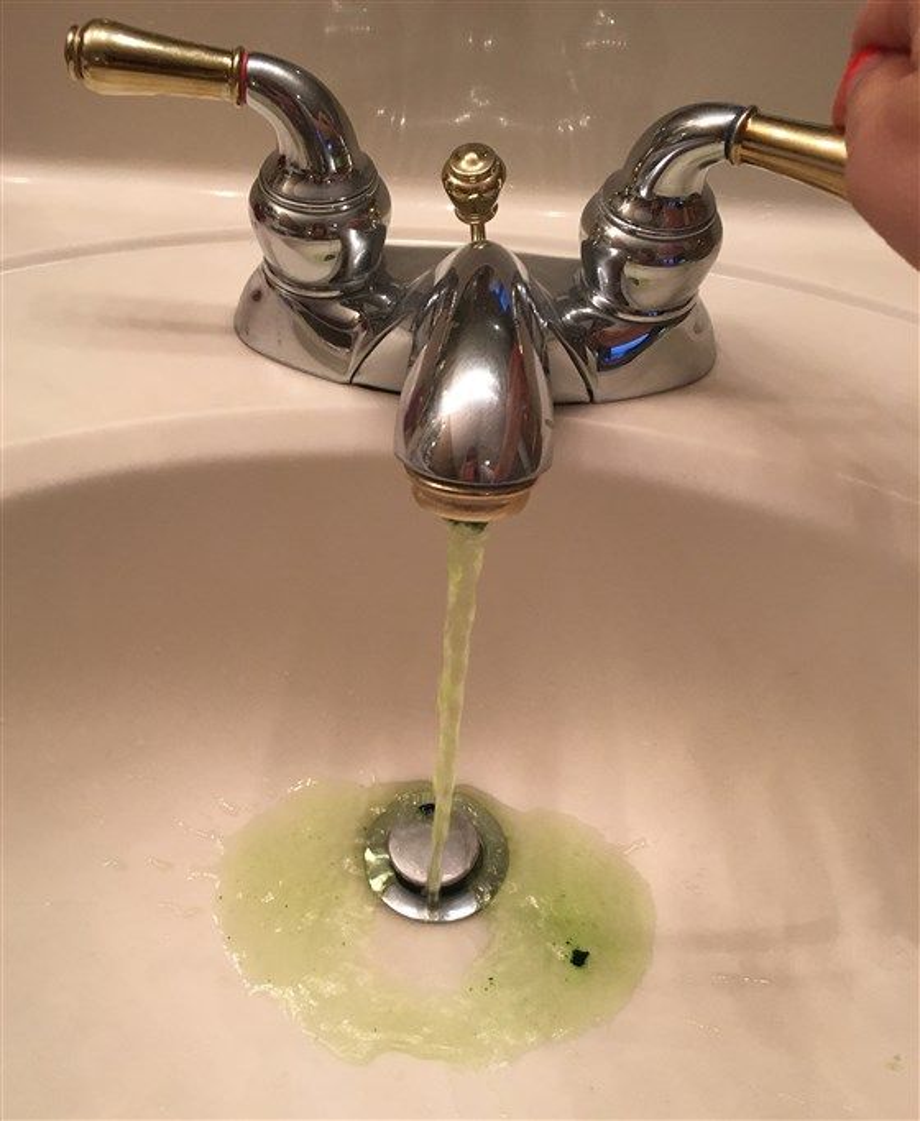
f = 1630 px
Operator: Estimate the distance from the camera to the gold decorative cap @ (473, 184).
Robot: approx. 20.8 in
Operator: Estimate the distance from the camera to the chrome drain cover @ (413, 857).
Robot: approx. 24.6 in
Operator: Estimate the distance from the camera to the faucet base @ (395, 304).
Robot: approx. 22.8 in
Operator: Find the true width of the chrome drain cover @ (413, 857).
Robot: approx. 2.2 in
Operator: Jaw opening for the gold decorative cap @ (473, 184)?
Robot: approx. 0.8 in
Operator: What's the real length of the gold decorative cap @ (473, 184), longest dimension?
Robot: approx. 1.2 in
